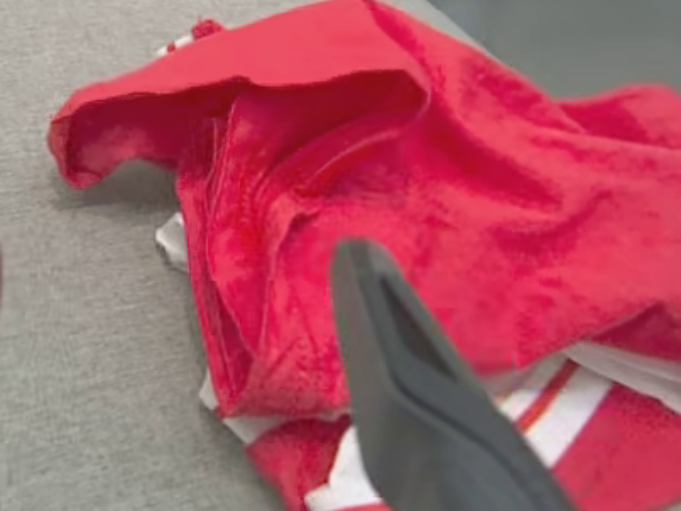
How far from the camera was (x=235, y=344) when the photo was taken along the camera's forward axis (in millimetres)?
197

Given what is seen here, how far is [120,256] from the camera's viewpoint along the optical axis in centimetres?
23.5

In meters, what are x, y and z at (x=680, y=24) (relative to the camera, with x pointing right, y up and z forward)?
(0.575, 0.404, 1.583)

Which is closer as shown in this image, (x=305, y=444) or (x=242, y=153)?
(x=305, y=444)

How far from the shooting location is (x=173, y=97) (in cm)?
22.4

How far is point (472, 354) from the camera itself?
7.95 inches

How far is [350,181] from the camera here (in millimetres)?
243

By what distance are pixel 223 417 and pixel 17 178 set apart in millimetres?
113

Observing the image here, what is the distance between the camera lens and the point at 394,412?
0.293 feet

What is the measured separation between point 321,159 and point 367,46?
0.04 metres

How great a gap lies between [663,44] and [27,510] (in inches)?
60.20

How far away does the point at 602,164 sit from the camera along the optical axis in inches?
9.61

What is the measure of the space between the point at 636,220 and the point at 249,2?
0.21 metres

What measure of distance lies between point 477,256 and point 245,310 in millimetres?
58

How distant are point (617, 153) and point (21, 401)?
0.557 ft

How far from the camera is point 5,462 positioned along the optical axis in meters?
0.18

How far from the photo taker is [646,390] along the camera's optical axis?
23.2 centimetres

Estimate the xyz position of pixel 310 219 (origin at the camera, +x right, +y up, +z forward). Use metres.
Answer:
(-0.008, 0.009, 0.221)

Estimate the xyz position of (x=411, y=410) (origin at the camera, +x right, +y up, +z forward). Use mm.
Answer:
(6, -15, 87)
